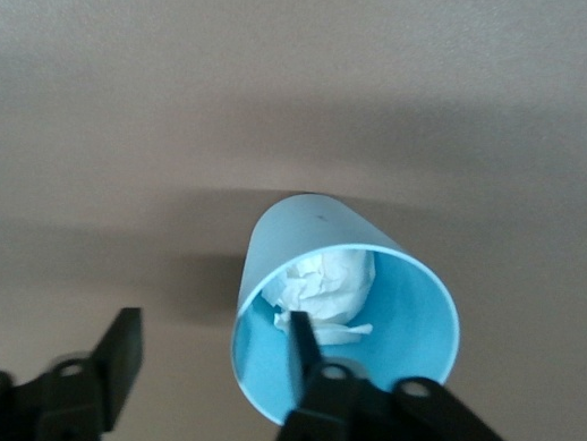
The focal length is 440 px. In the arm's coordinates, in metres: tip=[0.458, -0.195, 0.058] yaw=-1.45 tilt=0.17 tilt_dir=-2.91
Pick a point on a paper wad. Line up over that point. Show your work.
Paper wad: at (324, 290)
Going straight down, the gripper lands at: (219, 268)
Error right in the image ≈ 0.047 m
Error up in the image ≈ 0.006 m, ignoring height (the point only appears below the landing spot because of the viewpoint)
Image right, in the arm's axes = (cos(yaw), sin(yaw)) = (cos(-1.45), sin(-1.45)) = (0.121, -0.993)
Image up, in the arm's axes = (-sin(yaw), cos(yaw)) = (0.993, 0.121)
Move = error right × image right + error up × image up = 0.047 × (0.121, -0.993) + 0.006 × (0.993, 0.121) = (0.012, -0.046) m
Target = tip + move = (0.458, -0.195) + (0.012, -0.046) = (0.470, -0.241) m
Length of the move = √(0.012² + (-0.046)²) = 0.048 m
Lined up already (within 0.02 m)? 0.048 ≥ 0.02, so no
